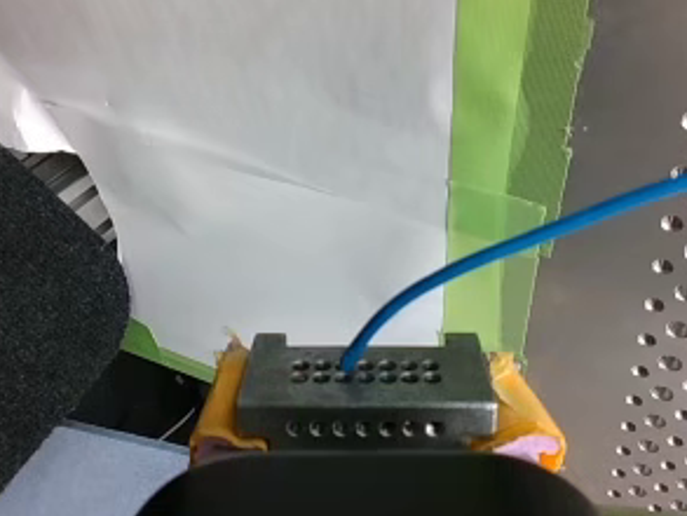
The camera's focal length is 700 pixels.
From where the camera stands, is the spot at (x=465, y=3) or the spot at (x=653, y=343) closer? Answer in a sentence.
=> The spot at (x=465, y=3) is nearer the lens.
i need the depth for the spot at (x=188, y=231)
Report lengths in cm. Tell me briefly.
=> Maybe 41.8cm.
I need the actual distance from the spot at (x=303, y=223) to the spot at (x=615, y=141), not the on-screen one. Report lengths in cm. Tell me briefly.
=> Just about 16.1cm.
distance camera the spot at (x=615, y=141)
Report lengths in cm. Tell me briefly.
=> Maybe 23.2cm.
Distance between the spot at (x=188, y=231) and the spot at (x=29, y=369) please
Report lengths in cm. Answer in a sentence.
=> My estimate is 14.0cm.
Is the spot at (x=29, y=369) nearer the camera than the spot at (x=303, y=223), or is it the reverse? Answer in a sentence.
=> The spot at (x=303, y=223) sits closer.
how far away is the spot at (x=514, y=146) from the camera in this shot
Report lengths in cm. Tell me briefly.
=> 25.2cm from the camera.
Estimate, in the real 3D scene, the distance from the spot at (x=514, y=146) to the spot at (x=465, y=3). Report lengths in cm. Tell me briefly.
=> About 5.3cm, straight-line.
